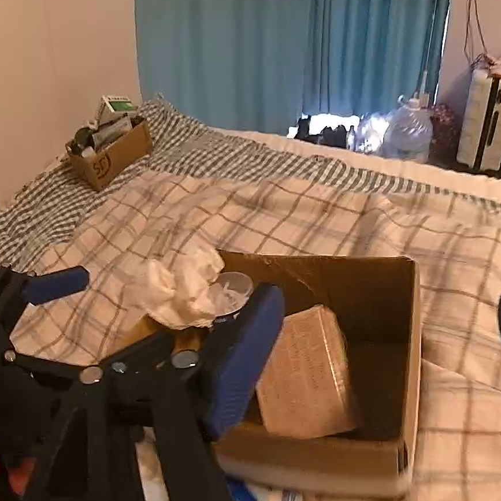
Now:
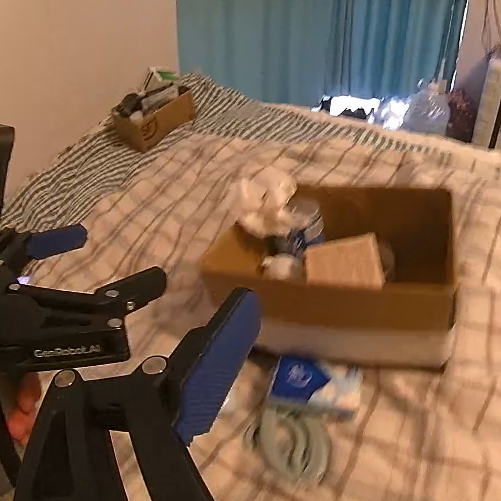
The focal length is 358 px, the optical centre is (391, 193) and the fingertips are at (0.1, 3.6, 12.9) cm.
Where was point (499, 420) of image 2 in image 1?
out of view
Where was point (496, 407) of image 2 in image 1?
out of view
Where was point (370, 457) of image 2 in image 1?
out of view
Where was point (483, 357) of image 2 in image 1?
[457, 467]
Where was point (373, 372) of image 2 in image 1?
[315, 499]
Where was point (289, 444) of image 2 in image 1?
out of view
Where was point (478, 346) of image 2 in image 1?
[450, 452]
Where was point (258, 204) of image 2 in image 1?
[170, 293]
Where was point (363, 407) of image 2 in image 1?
out of view
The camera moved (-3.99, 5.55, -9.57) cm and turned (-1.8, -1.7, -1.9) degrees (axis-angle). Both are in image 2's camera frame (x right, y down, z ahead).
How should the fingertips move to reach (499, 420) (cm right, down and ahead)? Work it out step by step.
In image 1: out of view, so can't triangulate
Estimated depth: about 26.6 cm
Right of the camera: about 9.8 cm
Down from the camera: about 20.6 cm
From the fingertips = (right, down, depth) - fingertips = (9.8, 20.6, 26.6) - (0.1, 3.6, 12.9) = (9.7, 17.0, 13.7) cm
Between the fingers? no
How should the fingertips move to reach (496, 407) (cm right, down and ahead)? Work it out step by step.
In image 1: out of view, so can't triangulate
Estimated depth: about 27.2 cm
Right of the camera: about 9.5 cm
Down from the camera: about 19.3 cm
From the fingertips = (right, down, depth) - fingertips = (9.5, 19.3, 27.2) - (0.1, 3.6, 12.9) = (9.4, 15.7, 14.3) cm
Between the fingers? no
